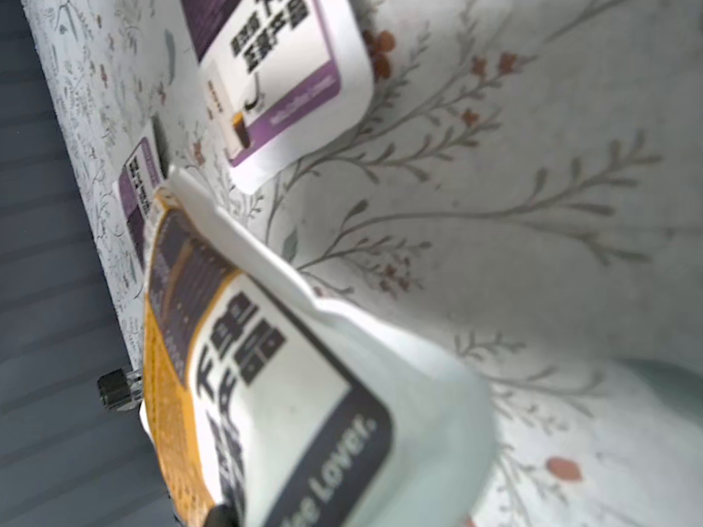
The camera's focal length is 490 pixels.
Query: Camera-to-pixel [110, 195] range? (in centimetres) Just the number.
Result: 44.8
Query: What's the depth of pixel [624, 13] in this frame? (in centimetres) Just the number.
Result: 9.0
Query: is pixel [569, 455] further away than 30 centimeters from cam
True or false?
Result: False.
